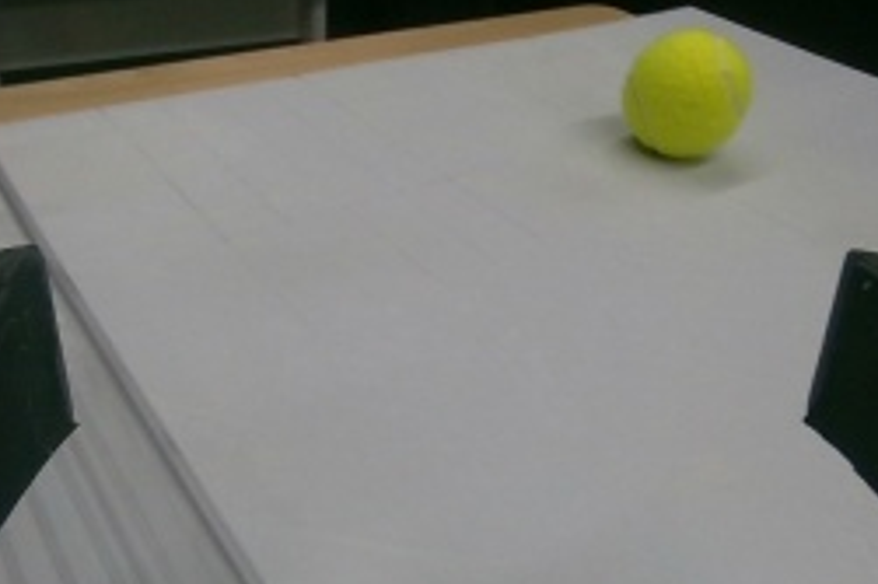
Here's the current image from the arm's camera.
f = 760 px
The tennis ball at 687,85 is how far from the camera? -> roughly 380 mm
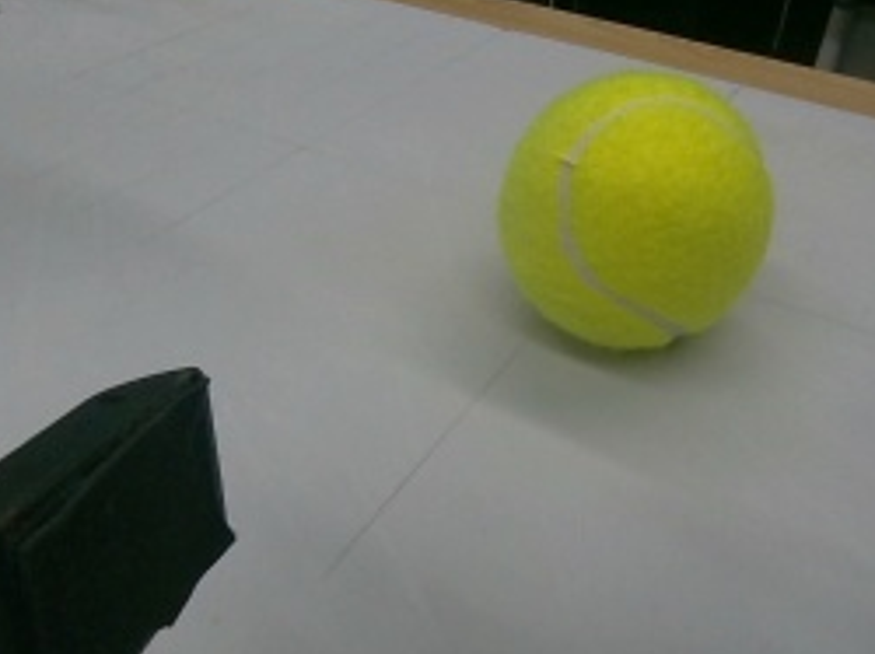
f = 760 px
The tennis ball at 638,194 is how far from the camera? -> roughly 158 mm
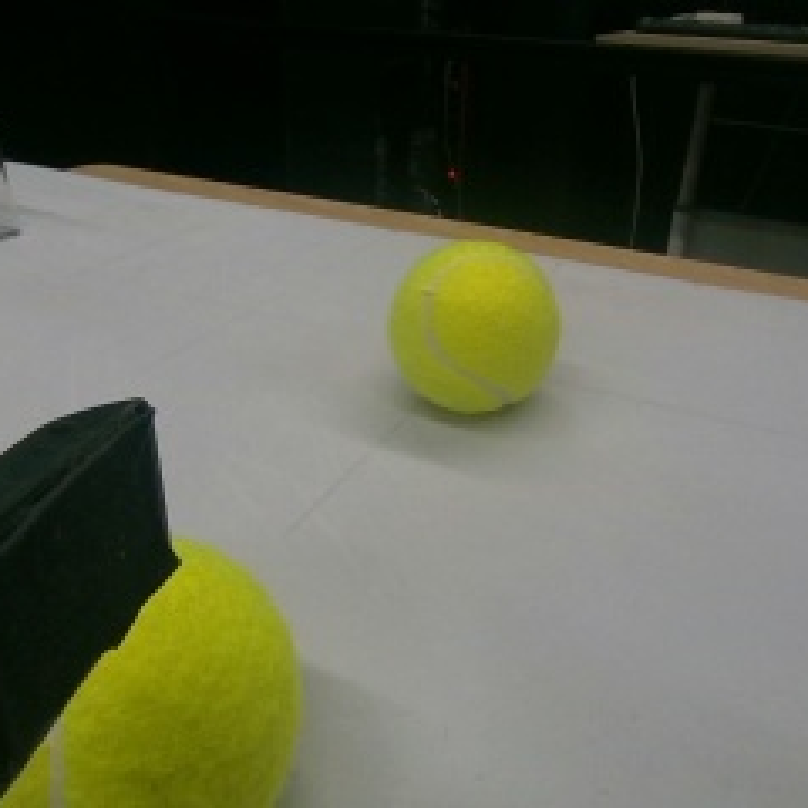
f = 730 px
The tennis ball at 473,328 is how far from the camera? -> roughly 254 mm
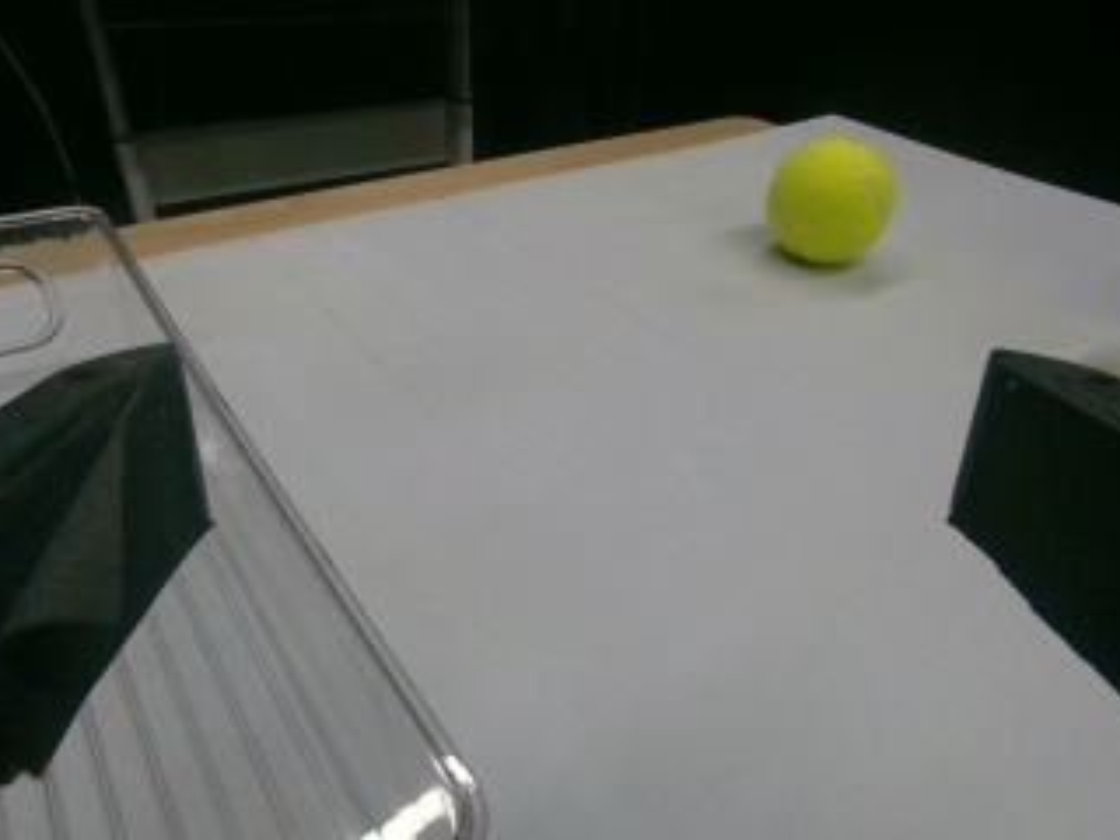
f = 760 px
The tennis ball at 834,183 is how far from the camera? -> roughly 381 mm
